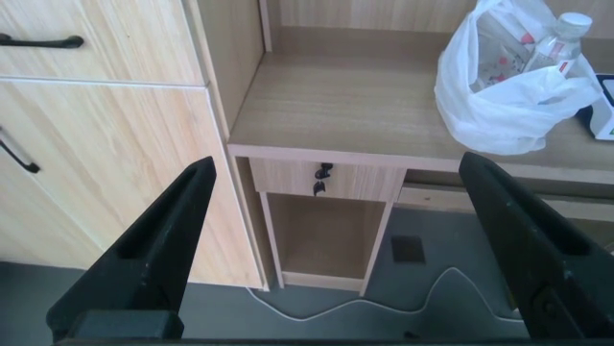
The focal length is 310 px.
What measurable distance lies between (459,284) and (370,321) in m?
0.296

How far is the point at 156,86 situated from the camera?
423mm

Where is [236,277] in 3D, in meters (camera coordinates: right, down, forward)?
(-0.203, 0.272, 0.833)

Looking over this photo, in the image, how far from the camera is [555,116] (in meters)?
0.440

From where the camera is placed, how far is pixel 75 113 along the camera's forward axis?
0.469 m

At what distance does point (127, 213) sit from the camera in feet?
2.143

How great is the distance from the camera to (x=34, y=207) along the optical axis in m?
0.669

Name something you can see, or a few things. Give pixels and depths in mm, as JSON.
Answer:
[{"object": "bag", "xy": [508, 86], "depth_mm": 415}]

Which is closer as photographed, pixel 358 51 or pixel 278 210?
pixel 358 51

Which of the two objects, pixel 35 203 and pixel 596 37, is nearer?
pixel 35 203

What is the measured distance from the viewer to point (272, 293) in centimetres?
93.5

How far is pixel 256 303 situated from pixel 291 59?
68.0cm

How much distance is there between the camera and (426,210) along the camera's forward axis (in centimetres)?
112.5

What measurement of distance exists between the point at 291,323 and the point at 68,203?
0.623m

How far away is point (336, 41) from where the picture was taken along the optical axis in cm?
69.1

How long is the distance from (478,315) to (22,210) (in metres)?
1.183

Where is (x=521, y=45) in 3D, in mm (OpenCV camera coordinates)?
(387, -240, 591)

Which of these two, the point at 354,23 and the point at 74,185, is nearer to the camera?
the point at 74,185
